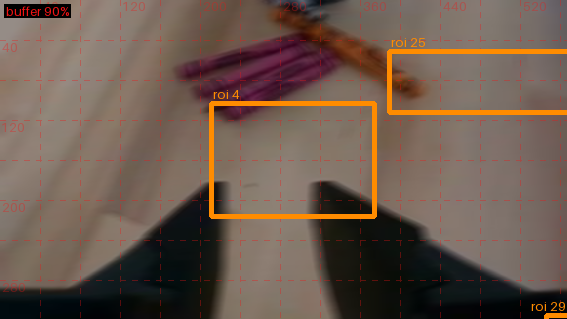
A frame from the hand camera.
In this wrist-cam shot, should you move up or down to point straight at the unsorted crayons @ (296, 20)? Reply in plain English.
The gripper should go up.
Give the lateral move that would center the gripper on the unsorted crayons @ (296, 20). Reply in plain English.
28 mm right, roughly.
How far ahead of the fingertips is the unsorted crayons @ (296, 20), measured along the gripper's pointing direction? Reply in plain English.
Close to 200 mm.
